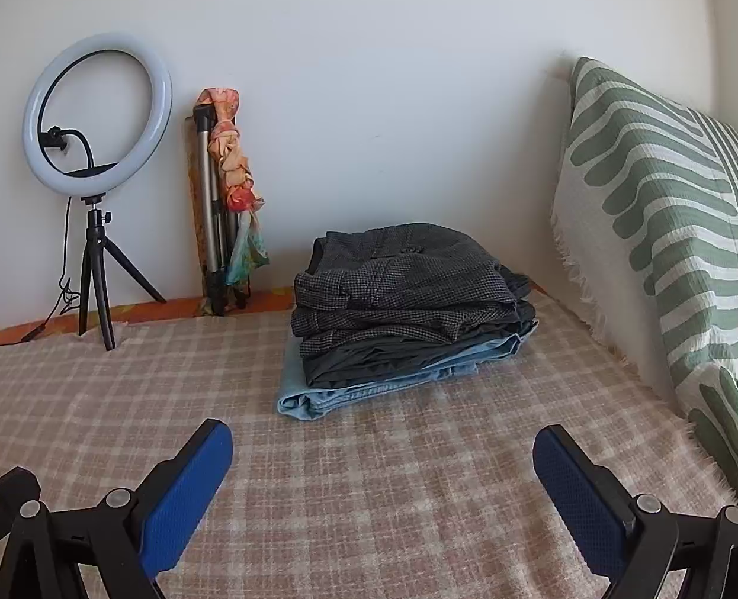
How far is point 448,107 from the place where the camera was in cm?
48.7

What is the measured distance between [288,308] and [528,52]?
561mm

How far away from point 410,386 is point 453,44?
48.4 cm

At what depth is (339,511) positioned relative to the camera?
24.4 cm

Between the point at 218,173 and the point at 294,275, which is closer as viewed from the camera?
the point at 218,173

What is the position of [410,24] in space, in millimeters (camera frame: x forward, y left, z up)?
(418, -55, 400)

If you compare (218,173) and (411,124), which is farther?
(411,124)

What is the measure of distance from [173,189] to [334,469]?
1.496ft

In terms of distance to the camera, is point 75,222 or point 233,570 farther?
point 75,222

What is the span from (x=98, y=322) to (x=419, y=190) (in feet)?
1.872

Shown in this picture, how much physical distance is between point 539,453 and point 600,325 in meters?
0.432

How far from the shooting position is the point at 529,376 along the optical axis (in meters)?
0.379

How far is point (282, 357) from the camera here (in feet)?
1.371

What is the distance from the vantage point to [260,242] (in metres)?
0.503

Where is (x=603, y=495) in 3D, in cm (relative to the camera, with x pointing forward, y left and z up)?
(6.1, -5.3, -4.4)

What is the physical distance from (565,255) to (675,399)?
0.888 ft

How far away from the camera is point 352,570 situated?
20.0 centimetres

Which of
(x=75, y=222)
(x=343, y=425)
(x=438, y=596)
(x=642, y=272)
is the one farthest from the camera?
(x=75, y=222)

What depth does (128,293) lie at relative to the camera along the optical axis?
1.795ft

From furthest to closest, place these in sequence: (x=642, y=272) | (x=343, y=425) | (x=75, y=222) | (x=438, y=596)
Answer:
(x=75, y=222) > (x=642, y=272) > (x=343, y=425) > (x=438, y=596)

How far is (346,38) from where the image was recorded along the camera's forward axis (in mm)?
420

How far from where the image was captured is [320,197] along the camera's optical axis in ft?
1.736

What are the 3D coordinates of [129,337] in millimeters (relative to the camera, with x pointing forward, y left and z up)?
(451, 352, -51)
